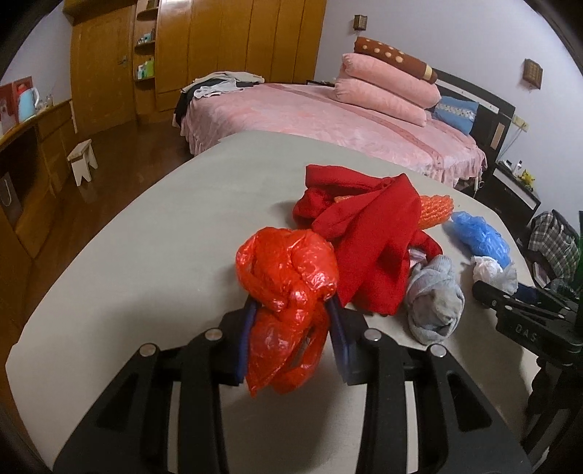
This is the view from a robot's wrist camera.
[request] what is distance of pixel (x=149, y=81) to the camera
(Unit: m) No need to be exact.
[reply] 1.80
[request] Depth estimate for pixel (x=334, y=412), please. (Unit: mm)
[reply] 99
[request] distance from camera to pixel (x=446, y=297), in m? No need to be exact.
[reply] 0.11
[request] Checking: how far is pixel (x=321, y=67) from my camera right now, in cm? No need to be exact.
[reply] 264
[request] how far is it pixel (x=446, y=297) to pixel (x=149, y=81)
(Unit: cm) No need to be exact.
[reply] 321
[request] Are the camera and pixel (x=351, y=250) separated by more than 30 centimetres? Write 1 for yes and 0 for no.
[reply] 0
